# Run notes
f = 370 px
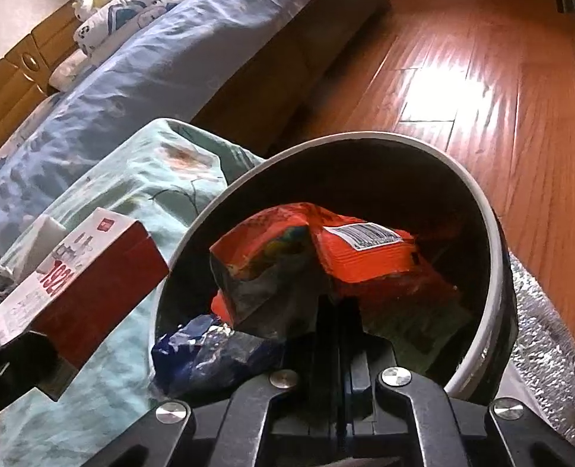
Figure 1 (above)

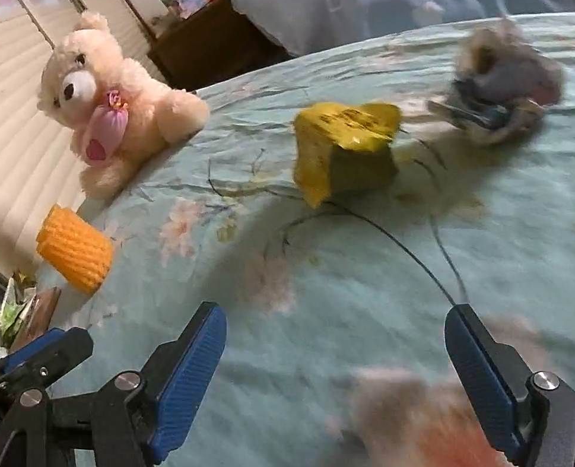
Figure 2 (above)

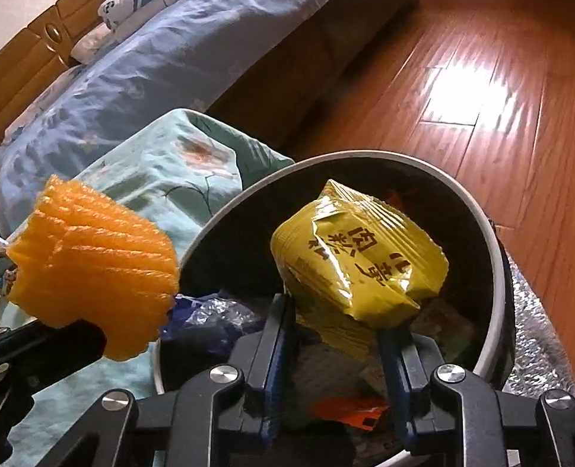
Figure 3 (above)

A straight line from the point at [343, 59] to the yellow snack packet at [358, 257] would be 121.0 centimetres long.
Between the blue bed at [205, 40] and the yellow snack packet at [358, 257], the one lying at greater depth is the blue bed.
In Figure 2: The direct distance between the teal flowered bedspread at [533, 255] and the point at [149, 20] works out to 243.3 centimetres.
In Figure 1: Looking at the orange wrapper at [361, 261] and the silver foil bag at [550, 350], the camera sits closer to the orange wrapper.
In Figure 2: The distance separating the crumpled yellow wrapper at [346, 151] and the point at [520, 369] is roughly 12.1 centimetres.
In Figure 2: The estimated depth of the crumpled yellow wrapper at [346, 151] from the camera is 16.5 centimetres.
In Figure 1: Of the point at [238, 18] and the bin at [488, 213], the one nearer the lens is the bin at [488, 213].
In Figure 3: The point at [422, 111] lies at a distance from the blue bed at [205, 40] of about 62.0 centimetres.
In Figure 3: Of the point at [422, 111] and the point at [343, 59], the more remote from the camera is the point at [343, 59].
